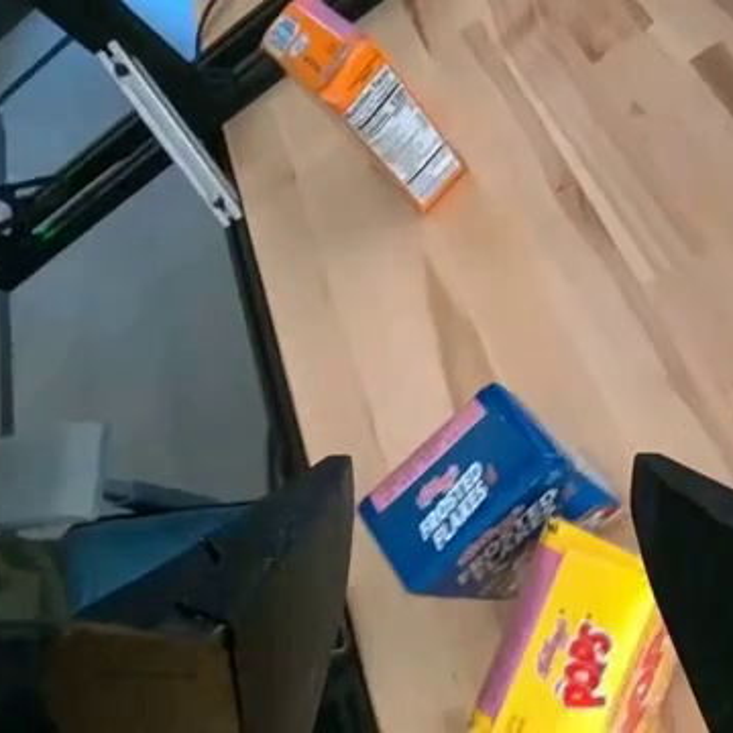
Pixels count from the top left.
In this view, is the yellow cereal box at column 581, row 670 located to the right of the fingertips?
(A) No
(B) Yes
B
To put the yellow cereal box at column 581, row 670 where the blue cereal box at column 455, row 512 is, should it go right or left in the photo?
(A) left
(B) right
A
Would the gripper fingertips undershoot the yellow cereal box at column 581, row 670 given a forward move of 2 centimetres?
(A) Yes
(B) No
A
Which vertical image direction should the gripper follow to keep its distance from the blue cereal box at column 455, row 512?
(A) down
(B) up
B
